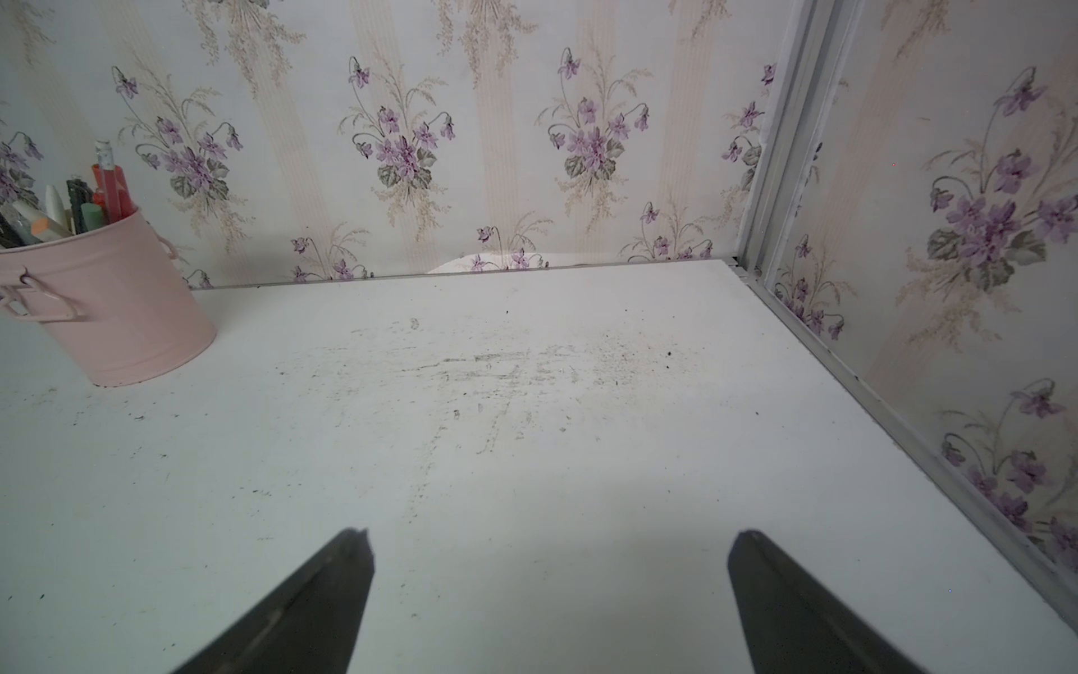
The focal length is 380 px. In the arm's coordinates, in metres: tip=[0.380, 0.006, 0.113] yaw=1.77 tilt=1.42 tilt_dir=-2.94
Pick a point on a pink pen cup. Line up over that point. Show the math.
Pink pen cup: pixel (118, 309)
Spot straight below the gripper: below the picture
Error right in the picture: about -0.335 m
Error up in the picture: about 0.201 m
Picture right, in the arm's axes = (cos(yaw), sin(yaw)) = (cos(1.77), sin(1.77)) = (-0.198, 0.980)
Picture up, in the arm's axes = (-sin(yaw), cos(yaw)) = (-0.980, -0.198)
Move = error right * picture right + error up * picture up = -0.335 * (-0.198, 0.980) + 0.201 * (-0.980, -0.198) = (-0.131, -0.368) m
New position = tip + move = (0.380, 0.006) + (-0.131, -0.368) = (0.249, -0.362) m
Distance to move = sqrt((-0.131)^2 + (-0.368)^2) = 0.391 m
Lined up to begin with (within 0.02 m)? 0.391 >= 0.02, so no
